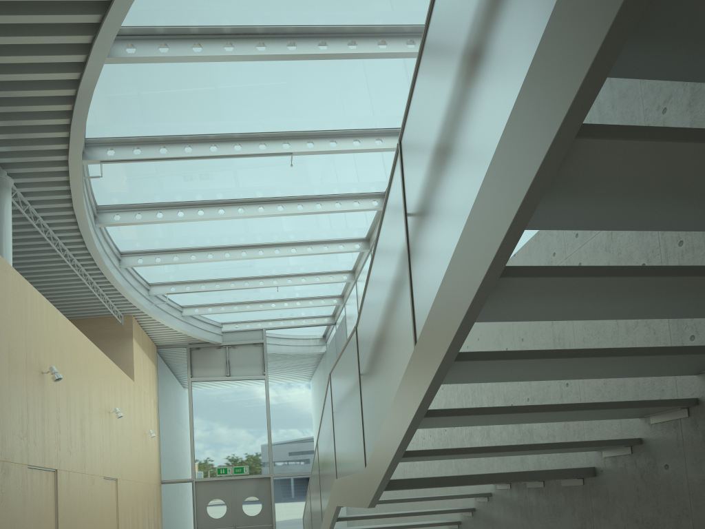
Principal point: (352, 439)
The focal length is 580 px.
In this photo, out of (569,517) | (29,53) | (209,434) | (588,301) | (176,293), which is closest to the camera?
(588,301)

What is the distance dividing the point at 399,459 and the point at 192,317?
1226cm

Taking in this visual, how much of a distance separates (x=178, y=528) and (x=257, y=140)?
1016 cm

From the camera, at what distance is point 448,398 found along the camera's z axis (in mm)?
6914

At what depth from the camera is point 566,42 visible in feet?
4.12

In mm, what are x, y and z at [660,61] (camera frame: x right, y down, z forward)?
(728, -893, 1382)

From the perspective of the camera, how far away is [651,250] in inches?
131

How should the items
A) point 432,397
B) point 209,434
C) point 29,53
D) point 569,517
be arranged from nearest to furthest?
point 432,397, point 569,517, point 29,53, point 209,434

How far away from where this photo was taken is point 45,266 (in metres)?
9.29

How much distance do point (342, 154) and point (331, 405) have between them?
4.31 metres

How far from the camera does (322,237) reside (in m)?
10.6

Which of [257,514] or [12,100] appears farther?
[257,514]

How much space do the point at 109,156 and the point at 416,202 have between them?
6.01m

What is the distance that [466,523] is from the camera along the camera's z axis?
6.52 meters

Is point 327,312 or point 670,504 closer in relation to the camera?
point 670,504

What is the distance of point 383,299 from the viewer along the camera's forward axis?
317cm

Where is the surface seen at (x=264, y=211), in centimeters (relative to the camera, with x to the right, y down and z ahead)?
(-136, -350, 897)

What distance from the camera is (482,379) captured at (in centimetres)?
276

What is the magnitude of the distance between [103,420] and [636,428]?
831cm

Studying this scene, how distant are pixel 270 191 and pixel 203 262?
2.38m

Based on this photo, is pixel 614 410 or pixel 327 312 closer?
pixel 614 410

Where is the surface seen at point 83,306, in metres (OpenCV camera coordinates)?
(-5.25, -2.59, 11.43)

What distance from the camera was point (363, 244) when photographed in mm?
10976
